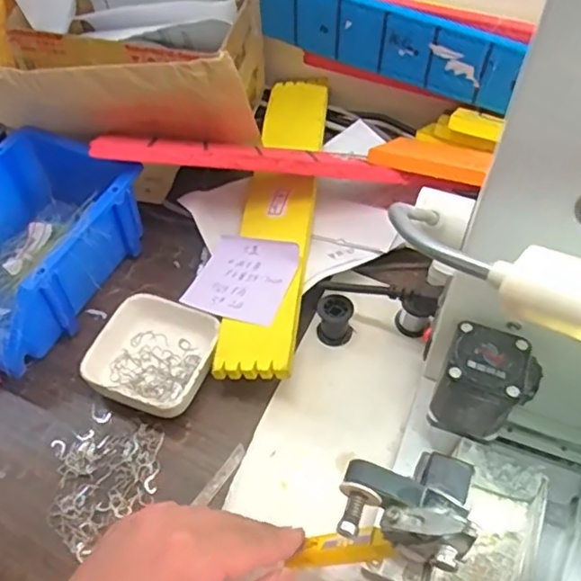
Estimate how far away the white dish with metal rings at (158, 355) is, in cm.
44.6
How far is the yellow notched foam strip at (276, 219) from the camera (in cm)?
51.9
